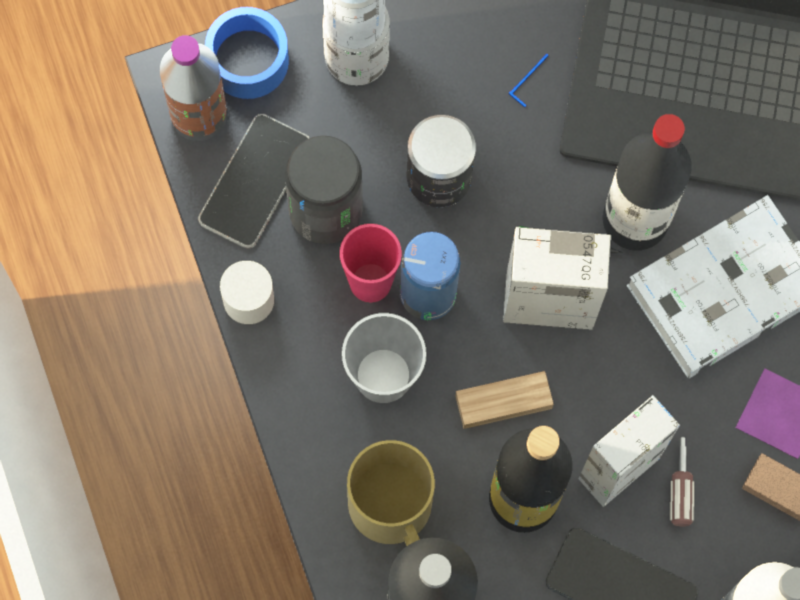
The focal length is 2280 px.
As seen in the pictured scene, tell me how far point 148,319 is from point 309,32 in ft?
2.761

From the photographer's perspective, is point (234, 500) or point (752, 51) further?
point (234, 500)

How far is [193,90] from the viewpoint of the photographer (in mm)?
2465

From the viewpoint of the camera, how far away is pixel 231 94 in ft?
8.598

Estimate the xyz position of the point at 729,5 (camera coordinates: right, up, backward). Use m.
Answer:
(0.381, 0.341, -2.641)

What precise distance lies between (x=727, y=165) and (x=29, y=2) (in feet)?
4.398

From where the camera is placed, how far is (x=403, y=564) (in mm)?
2226

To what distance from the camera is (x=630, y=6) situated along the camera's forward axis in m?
2.646

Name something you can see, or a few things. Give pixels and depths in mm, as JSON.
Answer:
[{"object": "box", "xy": [556, 278], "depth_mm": 2394}]

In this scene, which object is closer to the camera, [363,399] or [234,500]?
[363,399]

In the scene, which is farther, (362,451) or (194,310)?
(194,310)

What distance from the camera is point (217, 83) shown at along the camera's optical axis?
2.489 metres

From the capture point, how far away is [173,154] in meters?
2.604

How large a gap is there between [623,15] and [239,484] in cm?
101.7

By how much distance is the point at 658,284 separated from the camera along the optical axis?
2.534 metres

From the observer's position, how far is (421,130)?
2.499 meters

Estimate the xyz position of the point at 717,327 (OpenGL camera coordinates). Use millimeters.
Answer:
(351, -30, -2521)

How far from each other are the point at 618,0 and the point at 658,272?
1.106 feet
